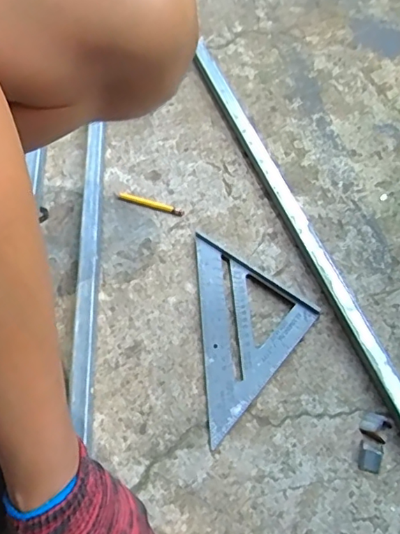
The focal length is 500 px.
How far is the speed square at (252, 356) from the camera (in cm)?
53.8
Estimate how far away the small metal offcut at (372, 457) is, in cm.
45.9
